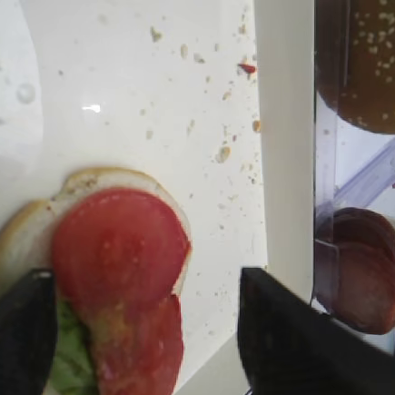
Prompt: Ignoring left-right and up-down, how far ahead of the fingers along the gripper's axis is the bun located at column 17, row 250? Give it in cm. Reply in plain English.
Response: 1.6 cm more.

Prompt: what in-plane offset gets the end effector aligned with the bun located at column 17, row 250 in the wrist cam view
Give it in cm. Reply in plain English.
Response: Approximately 3.9 cm left and 0.7 cm up.

Prompt: how much further forward from the fingertips to the tomato slices located at column 122, row 272
Give it in cm. Reply in plain English.
Response: Close to 2.3 cm.

Prompt: The tomato slices located at column 122, row 272, left or right of the fingertips, and how much? Give it in cm. Reply in plain English.
Response: About 0.8 cm left.

